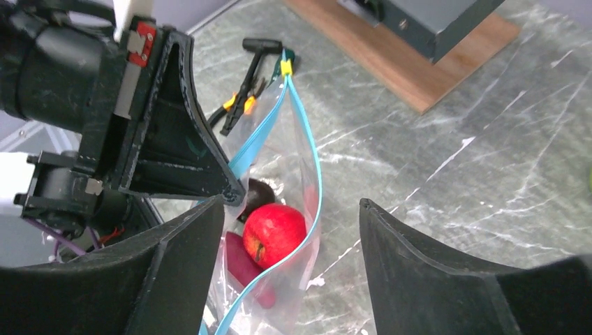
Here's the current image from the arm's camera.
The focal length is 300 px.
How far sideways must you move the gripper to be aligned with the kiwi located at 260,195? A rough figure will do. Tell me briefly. For the kiwi located at 260,195: 5 centimetres left.
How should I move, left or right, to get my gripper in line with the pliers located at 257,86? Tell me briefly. Easy: left.
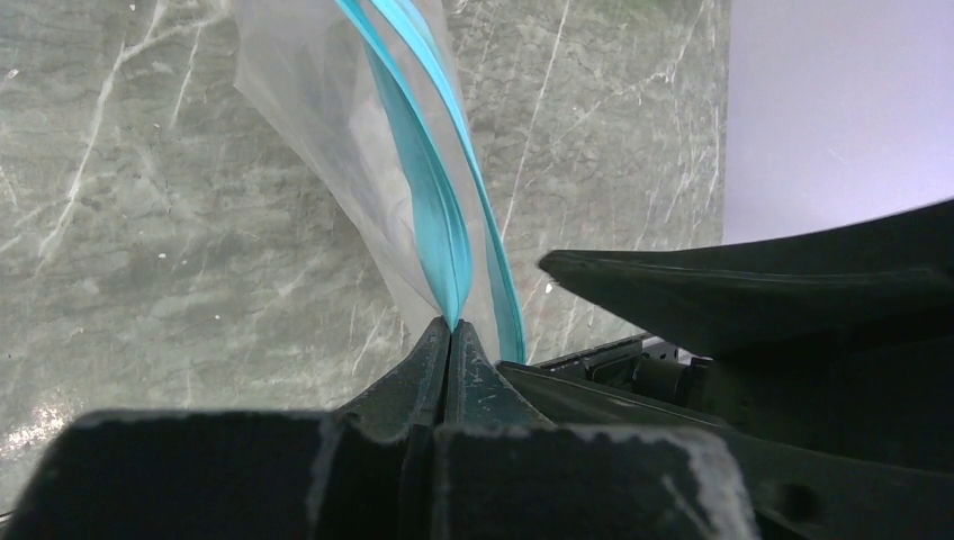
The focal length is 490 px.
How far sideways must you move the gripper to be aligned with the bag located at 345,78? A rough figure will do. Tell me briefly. For the bag located at 345,78: 8 centimetres left.
